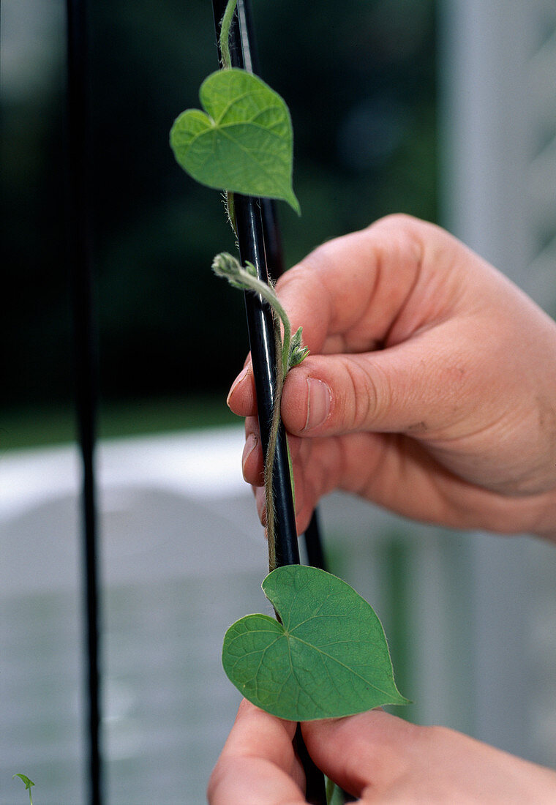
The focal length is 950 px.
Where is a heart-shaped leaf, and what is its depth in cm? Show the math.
Location: (311, 650)
Opposite edges: (233, 625), (405, 699)
Size in pixels = sqrt((405 - 233)^2 + (699 - 625)^2) = 187 px
Physical size ≈ 4.6 cm
Distance from the camera = focal length * physical size / size in pixels = 950 * 4.6 / 187 = 23.4 cm
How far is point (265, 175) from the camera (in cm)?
20.8
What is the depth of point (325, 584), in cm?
23.4
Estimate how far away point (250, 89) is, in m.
0.208
